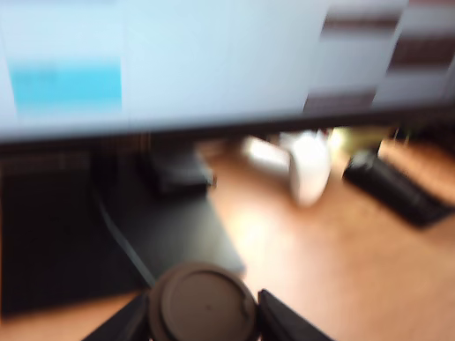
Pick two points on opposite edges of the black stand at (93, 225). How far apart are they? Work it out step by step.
Real size ≈ 16.2 cm
Edges: (2, 243), (210, 203)
Size in the image = √((210 − 2)² + (243 − 203)²) = 212 px
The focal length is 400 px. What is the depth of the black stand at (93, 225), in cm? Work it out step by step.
Depth = focal length × real size / size in the image = 400 × 16.2 / 212 = 30.6 cm
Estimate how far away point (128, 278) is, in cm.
27.6
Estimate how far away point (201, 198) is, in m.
0.342
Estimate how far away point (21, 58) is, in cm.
16.9
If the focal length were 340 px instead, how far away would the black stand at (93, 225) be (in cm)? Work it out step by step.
Depth = focal length × real size / size in the image = 340 × 16.2 / 212 = 26.0 cm
